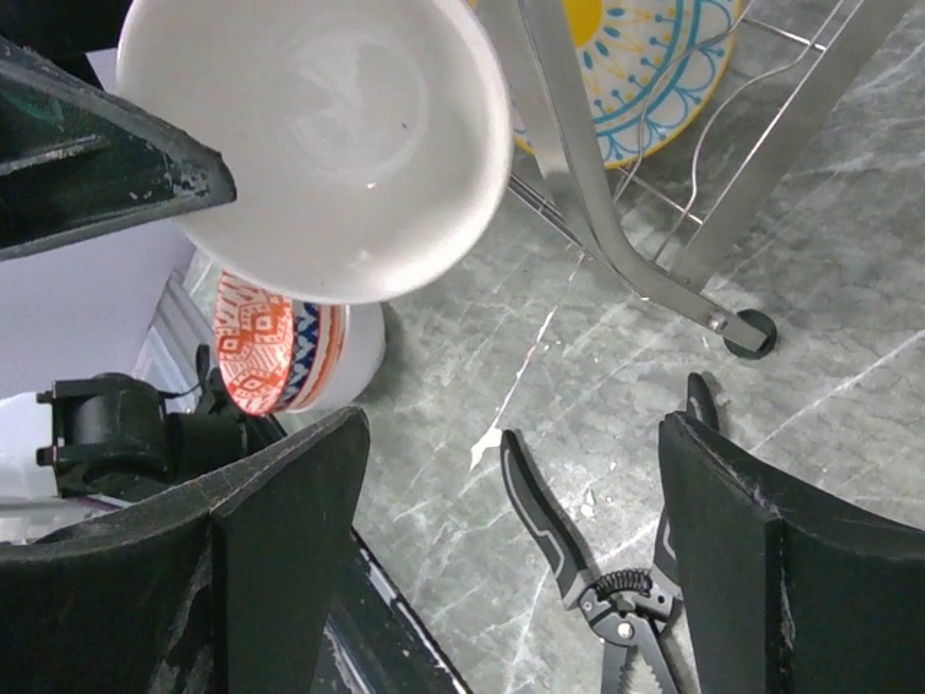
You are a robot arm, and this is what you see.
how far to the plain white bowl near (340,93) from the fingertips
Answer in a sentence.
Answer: The separation between the fingertips and the plain white bowl near (340,93) measures 132 mm.
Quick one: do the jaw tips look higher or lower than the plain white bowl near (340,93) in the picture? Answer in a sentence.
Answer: The jaw tips are lower in the picture.
